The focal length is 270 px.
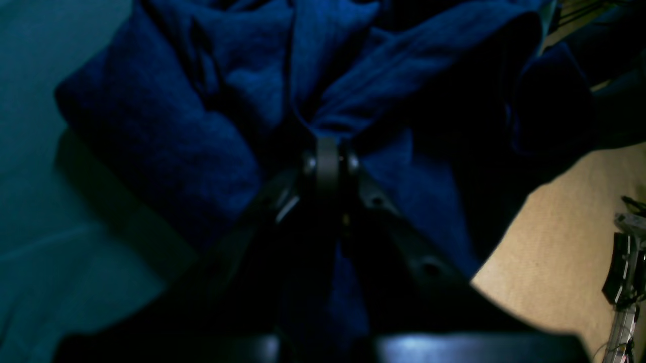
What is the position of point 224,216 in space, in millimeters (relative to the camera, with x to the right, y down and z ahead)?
(-42, 13, 111)

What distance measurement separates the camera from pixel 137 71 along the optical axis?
0.103 m

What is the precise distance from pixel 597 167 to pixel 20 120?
1.908 metres

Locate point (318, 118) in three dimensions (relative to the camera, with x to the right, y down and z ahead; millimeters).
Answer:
(-5, -31, 128)

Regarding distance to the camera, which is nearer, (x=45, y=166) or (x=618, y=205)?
(x=45, y=166)

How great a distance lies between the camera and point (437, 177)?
15.3 centimetres

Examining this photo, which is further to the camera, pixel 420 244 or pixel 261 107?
pixel 261 107

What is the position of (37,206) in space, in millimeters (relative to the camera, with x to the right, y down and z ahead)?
(-125, 9, 116)

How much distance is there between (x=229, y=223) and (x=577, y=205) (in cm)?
164.3

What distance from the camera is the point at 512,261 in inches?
42.39

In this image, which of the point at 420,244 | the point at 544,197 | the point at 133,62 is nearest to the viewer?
the point at 420,244

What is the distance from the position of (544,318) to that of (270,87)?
1.432 metres

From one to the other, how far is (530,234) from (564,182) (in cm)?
34.7

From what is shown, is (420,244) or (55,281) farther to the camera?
(55,281)

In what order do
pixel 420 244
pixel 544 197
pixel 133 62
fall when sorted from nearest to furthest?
pixel 420 244 → pixel 133 62 → pixel 544 197

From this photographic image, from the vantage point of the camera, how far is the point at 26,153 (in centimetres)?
11.7

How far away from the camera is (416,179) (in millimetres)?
145

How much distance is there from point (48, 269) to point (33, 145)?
55 millimetres

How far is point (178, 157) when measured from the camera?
107mm

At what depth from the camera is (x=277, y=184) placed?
0.301 feet

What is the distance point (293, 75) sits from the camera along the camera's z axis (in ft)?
0.374

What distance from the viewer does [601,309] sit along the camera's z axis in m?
1.194

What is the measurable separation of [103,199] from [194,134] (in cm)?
5.8
